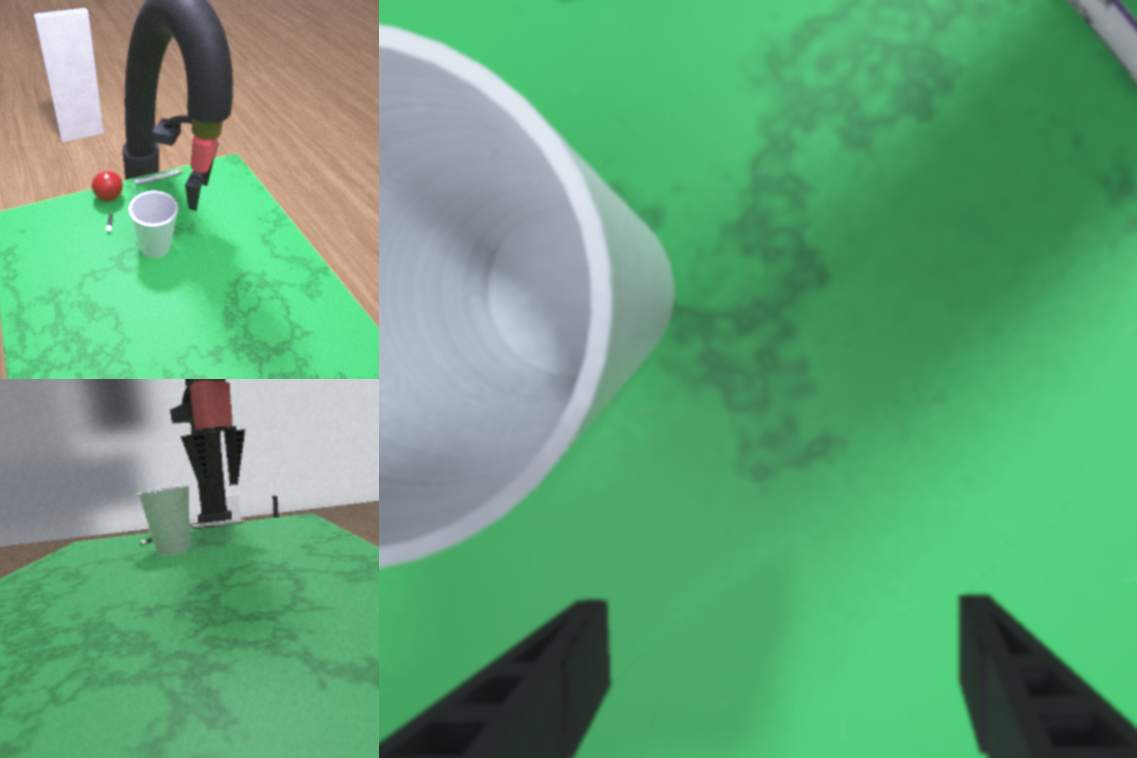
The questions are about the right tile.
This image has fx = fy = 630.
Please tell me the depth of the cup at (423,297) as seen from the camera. 18.0 centimeters
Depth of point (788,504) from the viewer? 21.3 centimeters
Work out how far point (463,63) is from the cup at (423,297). 9.6 centimeters
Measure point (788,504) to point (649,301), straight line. 9.5 centimeters
